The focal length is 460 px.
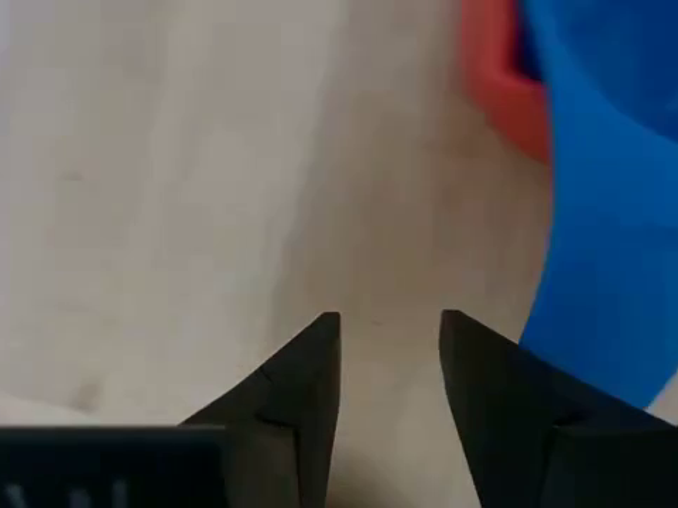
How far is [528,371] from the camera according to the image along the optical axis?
72 mm

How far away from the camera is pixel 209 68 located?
132 millimetres

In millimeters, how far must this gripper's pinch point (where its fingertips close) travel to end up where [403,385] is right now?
36

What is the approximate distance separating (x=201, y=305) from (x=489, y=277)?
86 millimetres

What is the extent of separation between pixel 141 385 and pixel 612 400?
0.426 feet

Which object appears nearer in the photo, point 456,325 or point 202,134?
point 456,325

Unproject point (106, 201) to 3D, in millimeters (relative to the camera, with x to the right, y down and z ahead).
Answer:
(-69, -16, 138)

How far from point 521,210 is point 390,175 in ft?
0.129

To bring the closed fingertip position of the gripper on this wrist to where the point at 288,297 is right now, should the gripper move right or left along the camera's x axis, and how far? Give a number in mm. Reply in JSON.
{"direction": "left", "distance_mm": 28}

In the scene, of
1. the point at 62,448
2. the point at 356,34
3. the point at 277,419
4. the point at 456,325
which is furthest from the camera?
the point at 356,34

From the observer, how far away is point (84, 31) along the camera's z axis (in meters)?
0.133

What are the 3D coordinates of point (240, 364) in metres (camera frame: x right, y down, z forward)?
(-0.030, 0.034, 0.141)

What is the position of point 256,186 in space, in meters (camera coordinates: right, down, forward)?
(-0.024, -0.020, 0.135)

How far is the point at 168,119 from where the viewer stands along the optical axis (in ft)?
0.441

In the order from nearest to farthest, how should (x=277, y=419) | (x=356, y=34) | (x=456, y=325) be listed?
1. (x=277, y=419)
2. (x=456, y=325)
3. (x=356, y=34)

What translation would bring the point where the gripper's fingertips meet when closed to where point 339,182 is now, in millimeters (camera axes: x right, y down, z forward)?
(-13, -41, 24)

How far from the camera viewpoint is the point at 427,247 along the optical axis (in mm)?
134

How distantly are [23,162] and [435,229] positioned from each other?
12.4cm

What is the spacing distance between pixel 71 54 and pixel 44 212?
4.7 cm

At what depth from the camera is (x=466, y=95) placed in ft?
0.422

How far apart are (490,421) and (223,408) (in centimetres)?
4.4

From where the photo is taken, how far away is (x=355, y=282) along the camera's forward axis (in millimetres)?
136

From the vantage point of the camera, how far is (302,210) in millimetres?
135

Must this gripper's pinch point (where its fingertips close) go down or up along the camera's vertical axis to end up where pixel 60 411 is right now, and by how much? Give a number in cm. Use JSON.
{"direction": "down", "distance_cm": 3.0}

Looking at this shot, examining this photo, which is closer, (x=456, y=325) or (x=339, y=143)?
(x=456, y=325)

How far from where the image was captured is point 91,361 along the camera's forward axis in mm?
143
